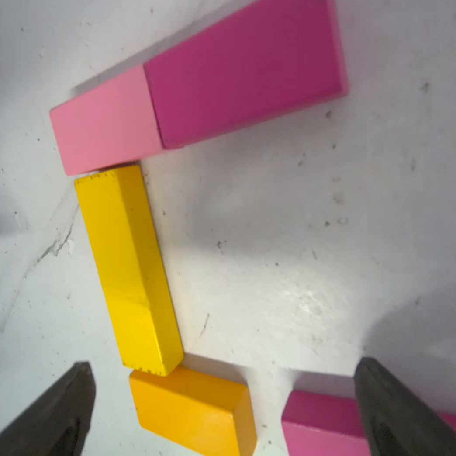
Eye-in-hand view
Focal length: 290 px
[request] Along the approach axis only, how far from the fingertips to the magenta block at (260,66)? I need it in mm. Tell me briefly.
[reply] Looks like 27 mm.
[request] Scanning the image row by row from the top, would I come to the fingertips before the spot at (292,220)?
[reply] No.
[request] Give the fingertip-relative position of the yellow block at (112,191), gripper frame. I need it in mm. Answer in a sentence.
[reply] It's 47 mm to the left, 39 mm up and 51 mm forward.
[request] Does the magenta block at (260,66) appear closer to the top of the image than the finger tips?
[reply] Yes.
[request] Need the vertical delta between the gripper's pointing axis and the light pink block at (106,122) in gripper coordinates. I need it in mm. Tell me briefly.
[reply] 65 mm up.
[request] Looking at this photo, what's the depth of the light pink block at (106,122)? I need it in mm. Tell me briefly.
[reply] 116 mm or so.
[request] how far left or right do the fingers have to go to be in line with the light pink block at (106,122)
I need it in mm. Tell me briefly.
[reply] Looks like 46 mm to the left.
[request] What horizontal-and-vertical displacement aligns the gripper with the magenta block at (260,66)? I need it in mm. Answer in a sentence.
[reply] It needs 10 mm to the right and 84 mm up.
